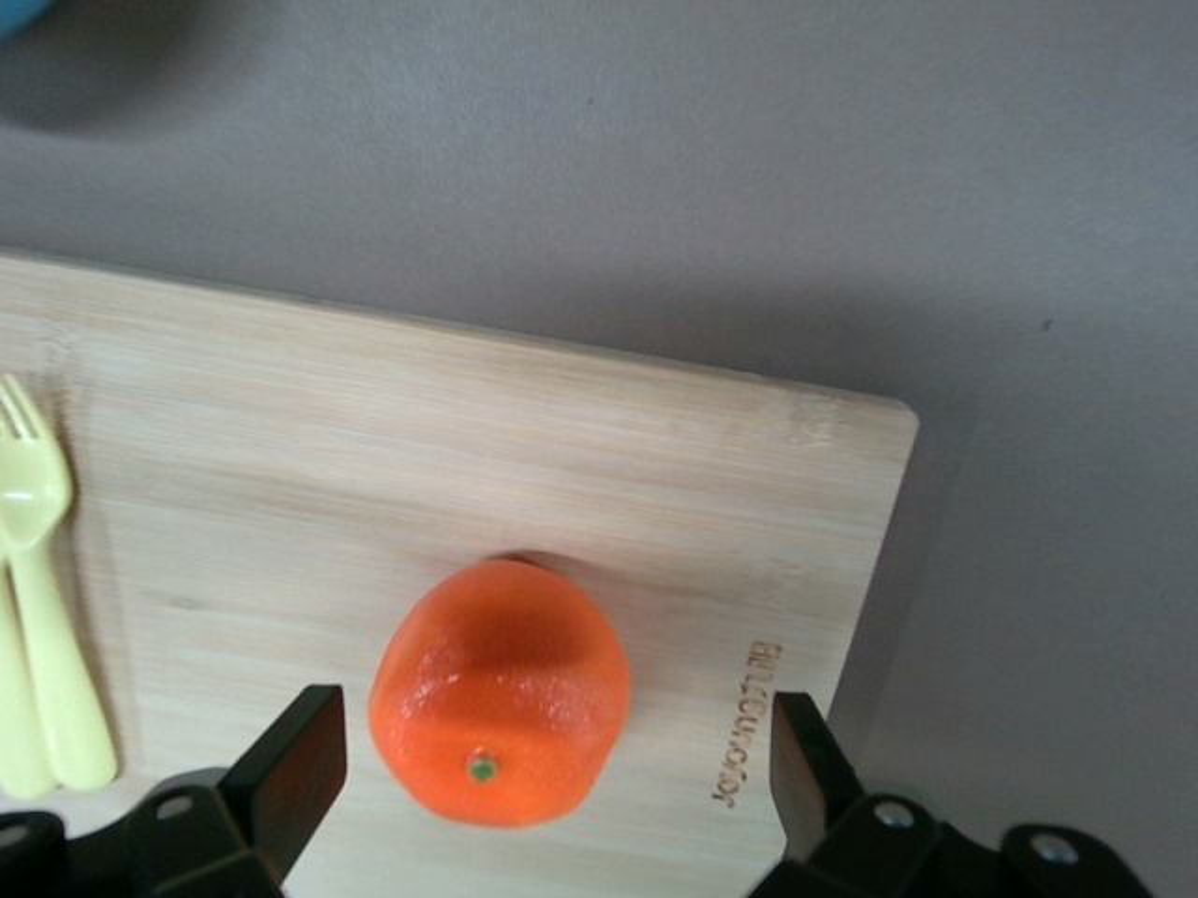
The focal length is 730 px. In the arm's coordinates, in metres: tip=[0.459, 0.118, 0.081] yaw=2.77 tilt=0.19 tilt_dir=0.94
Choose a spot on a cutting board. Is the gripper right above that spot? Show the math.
Cutting board: pixel (292, 463)
Where the gripper would land: (572, 652)
Gap right in the picture: about -0.090 m
Gap up in the picture: about 0.042 m
Picture right, in the arm's axes = (cos(yaw), sin(yaw)) = (cos(2.77), sin(2.77)) = (-0.932, 0.363)
Picture up, in the arm's axes = (-sin(yaw), cos(yaw)) = (-0.363, -0.932)
Move = gap right * picture right + gap up * picture up = -0.090 * (-0.932, 0.363) + 0.042 * (-0.363, -0.932) = (0.069, -0.072) m
New position = tip + move = (0.459, 0.118) + (0.069, -0.072) = (0.528, 0.046) m
Distance to move = sqrt(0.069^2 + (-0.072)^2) = 0.100 m
Lined up (within 0.02 m)? 0.100 >= 0.02, so no
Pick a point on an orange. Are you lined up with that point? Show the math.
Orange: pixel (500, 691)
Where the gripper would land: (572, 652)
Gap right in the picture: about -0.019 m
Gap up in the picture: about -0.006 m
Picture right, in the arm's axes = (cos(yaw), sin(yaw)) = (cos(2.77), sin(2.77)) = (-0.932, 0.363)
Picture up, in the arm's axes = (-sin(yaw), cos(yaw)) = (-0.363, -0.932)
Move = gap right * picture right + gap up * picture up = -0.019 * (-0.932, 0.363) + (-0.006) * (-0.363, -0.932) = (0.020, -0.001) m
New position = tip + move = (0.459, 0.118) + (0.020, -0.001) = (0.479, 0.117) m
Distance to move = sqrt(0.020^2 + (-0.001)^2) = 0.02002 m
Lined up (within 0.02 m)? 0.02002 >= 0.02, so no
